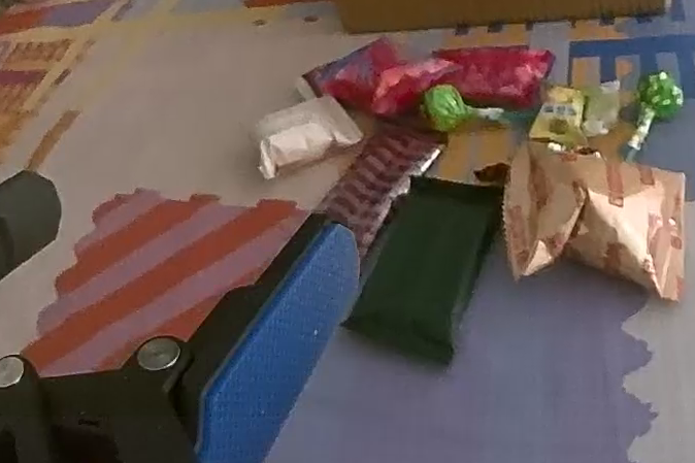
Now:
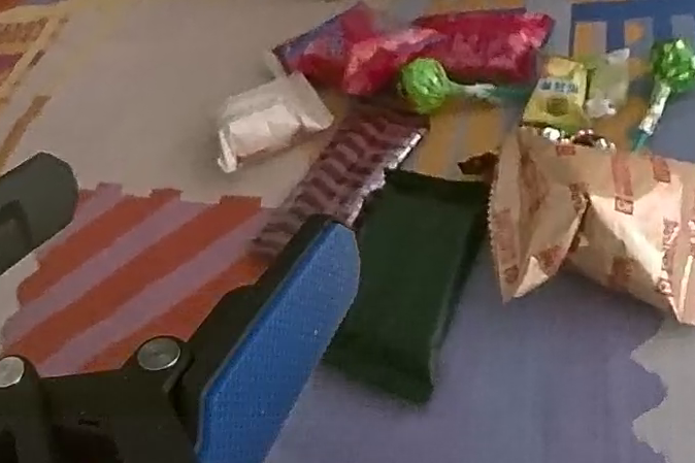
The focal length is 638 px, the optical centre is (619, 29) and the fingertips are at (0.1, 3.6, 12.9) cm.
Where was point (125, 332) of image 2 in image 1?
[166, 317]
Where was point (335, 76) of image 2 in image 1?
[364, 99]
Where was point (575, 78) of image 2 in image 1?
[574, 104]
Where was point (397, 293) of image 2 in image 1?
[420, 276]
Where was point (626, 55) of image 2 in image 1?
[617, 86]
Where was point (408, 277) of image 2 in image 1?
[430, 264]
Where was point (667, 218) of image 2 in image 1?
[652, 214]
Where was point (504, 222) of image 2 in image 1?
[516, 216]
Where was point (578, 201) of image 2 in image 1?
[578, 195]
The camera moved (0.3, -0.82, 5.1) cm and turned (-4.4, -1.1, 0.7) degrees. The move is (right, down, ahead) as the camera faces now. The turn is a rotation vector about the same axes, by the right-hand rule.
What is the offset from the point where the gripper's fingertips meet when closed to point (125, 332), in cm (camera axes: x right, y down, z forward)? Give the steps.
Match in image 1: (166, 317)
Lens distortion: too large to triangulate
Depth ≈ 19.0 cm
Right of the camera ≈ -21.4 cm
Down from the camera ≈ 13.1 cm
From the fingertips = (right, down, depth) − fingertips = (-21.4, 13.1, 19.0) − (0.1, 3.6, 12.9) = (-21.5, 9.5, 6.1) cm
Is that point where the fingertips would close? no
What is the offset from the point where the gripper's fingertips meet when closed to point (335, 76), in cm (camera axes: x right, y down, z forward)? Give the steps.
Match in image 1: (364, 99)
Lens distortion: too large to triangulate
Depth ≈ 28.8 cm
Right of the camera ≈ -13.8 cm
Down from the camera ≈ 2.3 cm
From the fingertips = (right, down, depth) − fingertips = (-13.8, 2.3, 28.8) − (0.1, 3.6, 12.9) = (-13.9, -1.3, 15.9) cm
Is that point where the fingertips would close? no
